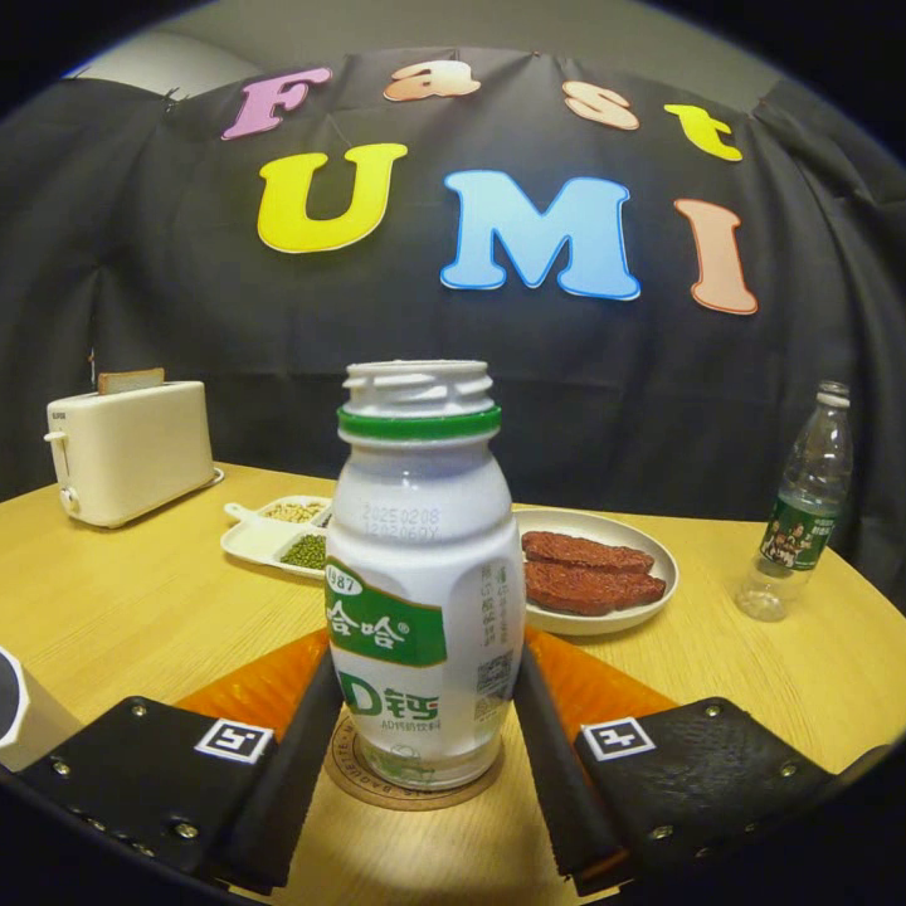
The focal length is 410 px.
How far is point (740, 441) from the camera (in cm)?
64.4
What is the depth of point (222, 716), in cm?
7.5
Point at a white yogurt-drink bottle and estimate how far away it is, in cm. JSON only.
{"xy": [422, 592], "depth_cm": 8.5}
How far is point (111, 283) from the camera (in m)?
0.87
